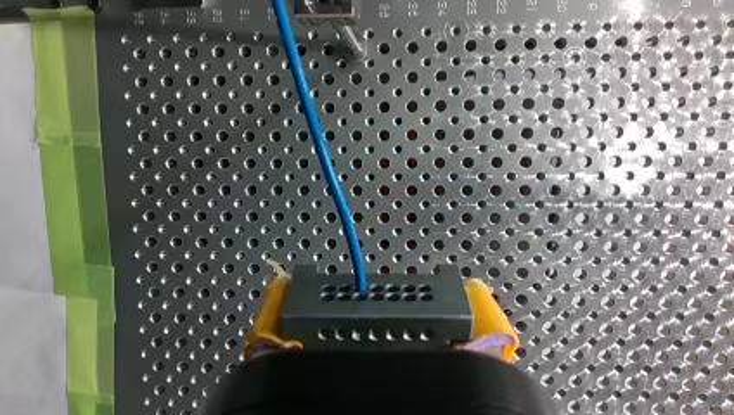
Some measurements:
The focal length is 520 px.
> What's the distance from my viewpoint to the spot at [40, 33]?
approx. 39.0 cm
> what depth is the spot at [450, 178] at
approx. 37.8 cm
> I want to know how far the spot at [89, 341] is from the spot at [40, 33].
approx. 24.0 cm
> If I'm looking through this camera, how far away is the spot at [154, 383]?
approx. 41.9 cm
> Depth reading at the spot at [580, 172]?
approx. 36.6 cm
> Tell me the distance from the camera to the spot at [307, 156].
approx. 38.3 cm
> Would you say the spot at [691, 389] sits under 20 cm away from the camera?
no
